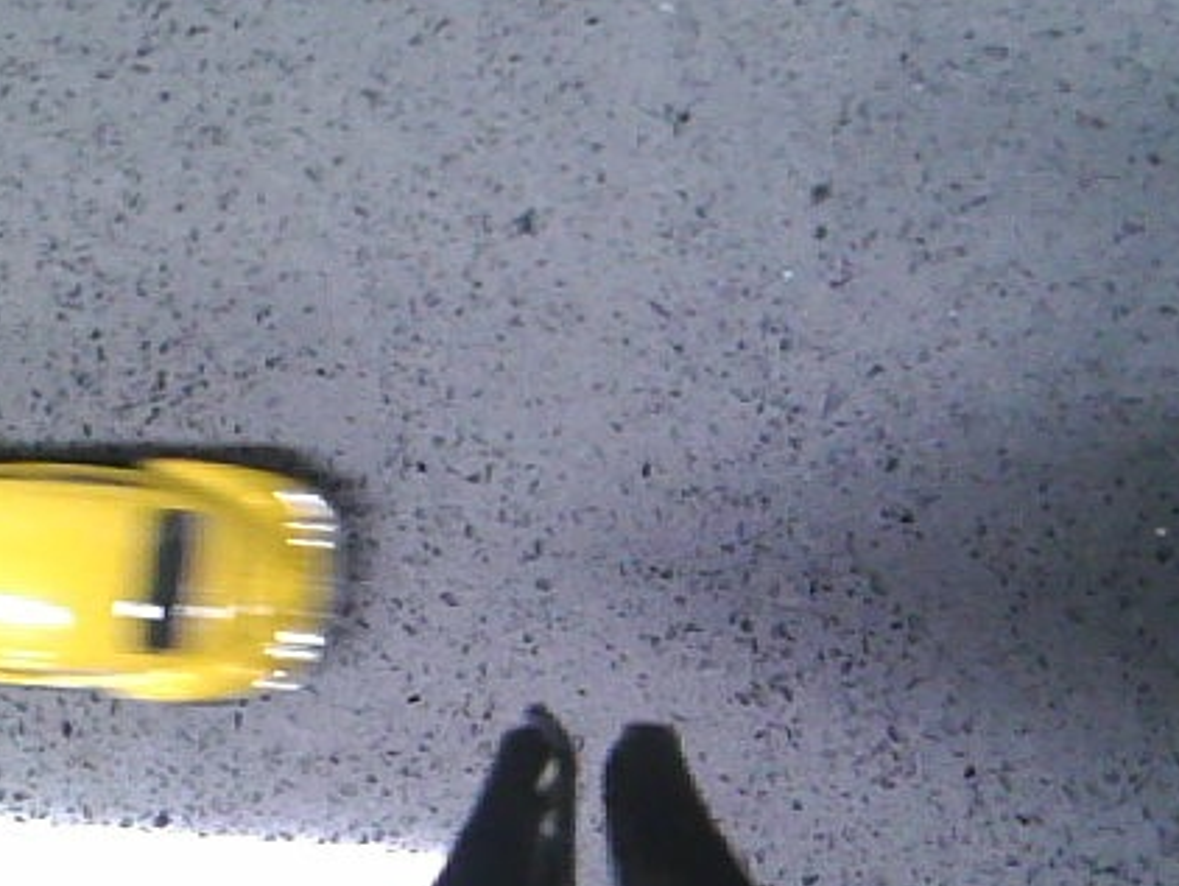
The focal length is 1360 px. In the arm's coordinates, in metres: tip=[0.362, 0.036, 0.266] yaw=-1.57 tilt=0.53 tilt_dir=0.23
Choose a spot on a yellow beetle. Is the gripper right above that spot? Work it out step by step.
Yellow beetle: at (155, 579)
Going straight down, the gripper lands at: (680, 734)
Error right in the picture ≈ -0.090 m
Error up in the picture ≈ 0.031 m
Picture right, in the arm's axes = (cos(yaw), sin(yaw)) = (cos(-1.57), sin(-1.57)) = (0.001, -1.000)
Picture up, in the arm's axes = (-sin(yaw), cos(yaw)) = (1.000, 0.001)
Move = error right × picture right + error up × picture up = -0.090 × (0.001, -1.000) + 0.031 × (1.000, 0.001) = (0.031, 0.090) m
Target = tip + move = (0.362, 0.036) + (0.031, 0.090) = (0.393, 0.126) m
Length of the move = √(0.031² + 0.090²) = 0.095 m
Lined up (within 0.02 m)? 0.095 ≥ 0.02, so no
